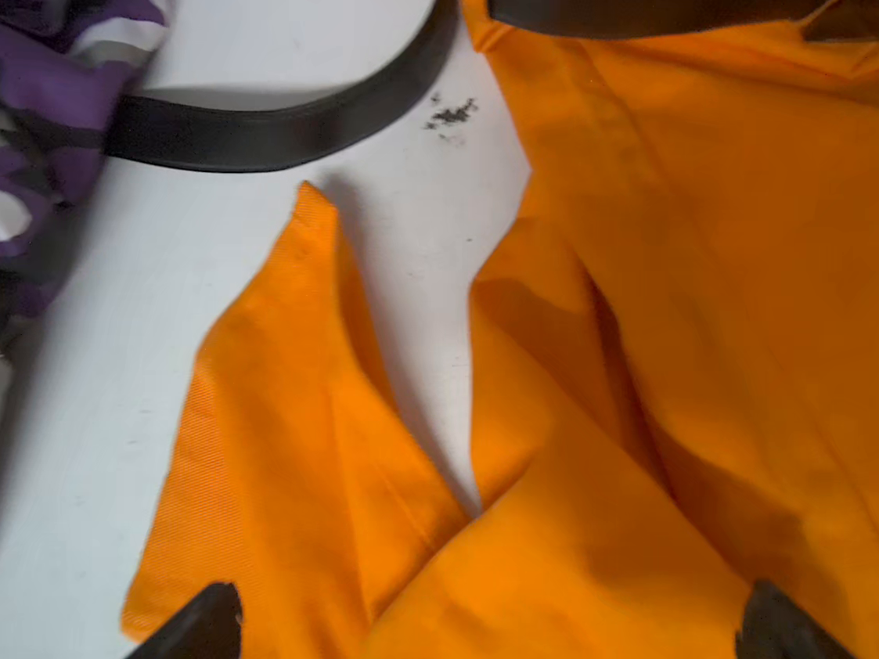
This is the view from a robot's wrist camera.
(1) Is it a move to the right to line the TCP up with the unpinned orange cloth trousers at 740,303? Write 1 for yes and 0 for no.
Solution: 1
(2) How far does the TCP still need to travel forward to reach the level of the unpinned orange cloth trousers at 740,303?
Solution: 0.099 m
